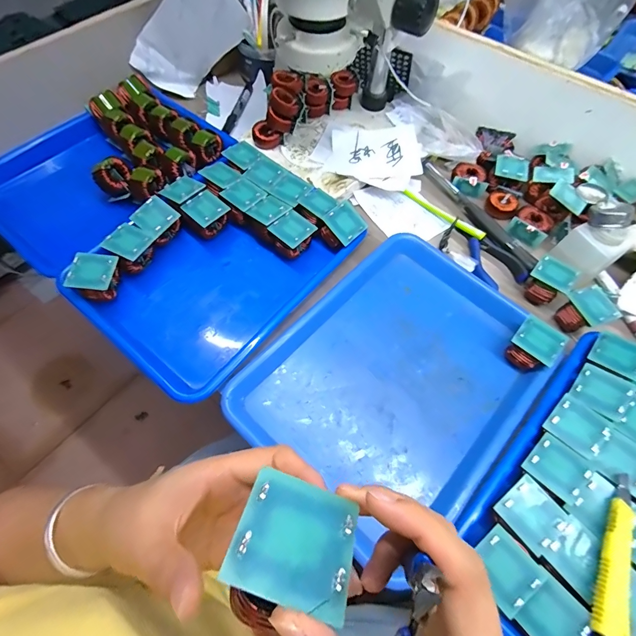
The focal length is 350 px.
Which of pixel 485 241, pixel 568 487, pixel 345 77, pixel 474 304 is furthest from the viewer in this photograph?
pixel 345 77

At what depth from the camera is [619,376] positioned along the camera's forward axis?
370 millimetres

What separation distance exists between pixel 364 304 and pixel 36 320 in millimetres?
1289

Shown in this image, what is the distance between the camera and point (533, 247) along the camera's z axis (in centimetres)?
50.6

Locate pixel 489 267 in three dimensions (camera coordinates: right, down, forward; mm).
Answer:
(237, -69, 485)

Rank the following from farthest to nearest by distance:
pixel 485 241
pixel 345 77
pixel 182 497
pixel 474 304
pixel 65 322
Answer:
pixel 65 322 > pixel 345 77 > pixel 485 241 > pixel 474 304 > pixel 182 497

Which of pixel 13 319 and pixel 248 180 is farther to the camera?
pixel 13 319

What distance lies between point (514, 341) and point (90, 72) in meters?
0.76

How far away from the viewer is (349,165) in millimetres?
540

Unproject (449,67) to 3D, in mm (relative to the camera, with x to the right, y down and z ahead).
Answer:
(211, -403, 565)

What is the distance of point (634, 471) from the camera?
323 millimetres

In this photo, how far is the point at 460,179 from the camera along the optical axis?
0.54 m

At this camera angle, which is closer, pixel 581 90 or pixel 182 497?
pixel 182 497

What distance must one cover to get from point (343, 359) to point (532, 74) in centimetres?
51.4

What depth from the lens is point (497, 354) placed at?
1.404 feet

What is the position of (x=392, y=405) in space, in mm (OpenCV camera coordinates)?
(83, 98, 393)

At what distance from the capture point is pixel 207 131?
531 millimetres

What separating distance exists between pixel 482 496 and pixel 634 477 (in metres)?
0.14

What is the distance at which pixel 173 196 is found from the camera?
466mm

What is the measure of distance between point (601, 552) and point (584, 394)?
0.14m

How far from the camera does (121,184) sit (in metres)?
0.49

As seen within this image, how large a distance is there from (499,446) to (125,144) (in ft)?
2.12

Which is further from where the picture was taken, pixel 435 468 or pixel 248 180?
pixel 248 180
